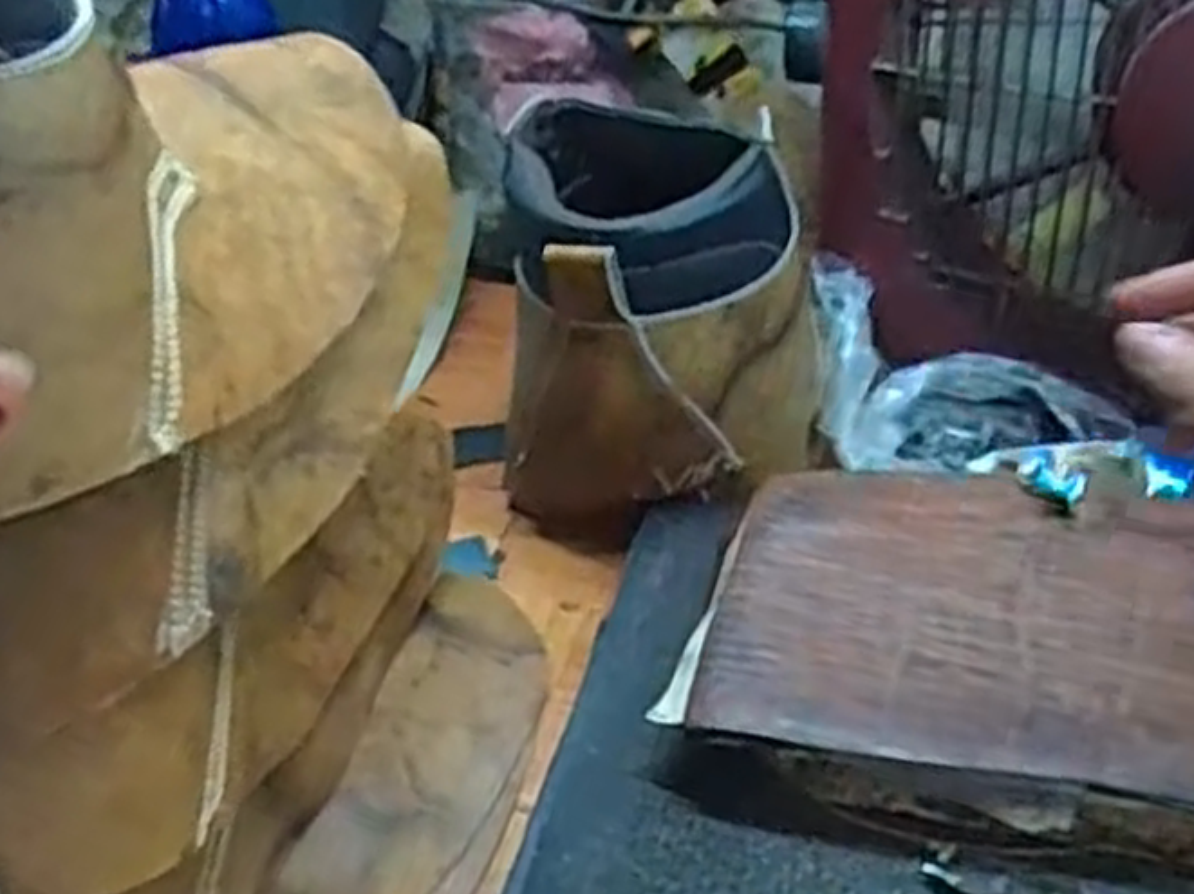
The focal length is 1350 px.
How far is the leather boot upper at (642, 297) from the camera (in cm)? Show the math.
Opposite edges: (613, 107), (613, 547)
Actual span ≈ 20.3 cm
Apparent span = 547 - 107 = 440 px
Distance = focal length · actual span / apparent span = 1350 · 20.3 / 440 = 62.3 cm
